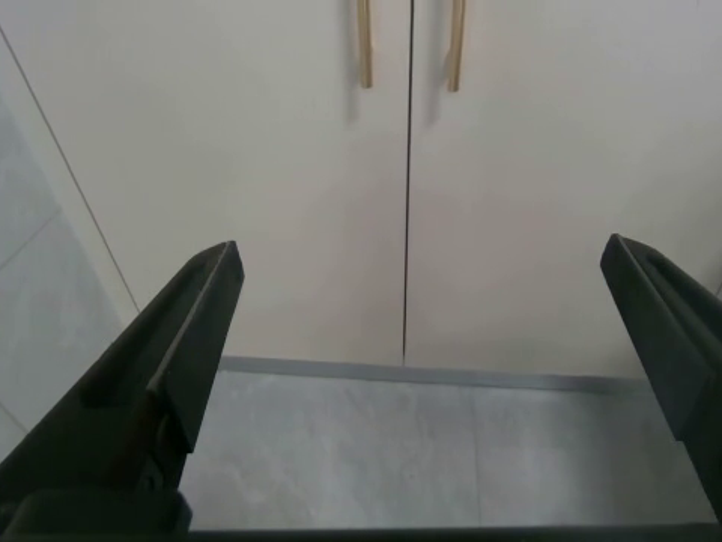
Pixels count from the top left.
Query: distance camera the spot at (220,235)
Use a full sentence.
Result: The range from the camera to the spot at (220,235) is 0.611 metres.
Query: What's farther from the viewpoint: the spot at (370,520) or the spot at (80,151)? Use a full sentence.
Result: As for the spot at (370,520) and the spot at (80,151), the farther away is the spot at (370,520).
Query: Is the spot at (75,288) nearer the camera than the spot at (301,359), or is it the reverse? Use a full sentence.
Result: Depth-wise, of the spot at (75,288) and the spot at (301,359), the nearer is the spot at (75,288).
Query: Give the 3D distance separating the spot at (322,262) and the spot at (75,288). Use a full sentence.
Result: As the crow flies, the spot at (322,262) to the spot at (75,288) is 0.329 metres.
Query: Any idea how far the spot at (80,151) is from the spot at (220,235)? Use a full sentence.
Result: The Euclidean distance from the spot at (80,151) to the spot at (220,235) measures 0.172 metres.
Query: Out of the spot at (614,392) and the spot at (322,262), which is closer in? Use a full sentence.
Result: Between the spot at (614,392) and the spot at (322,262), the one more in the foreground is the spot at (322,262).
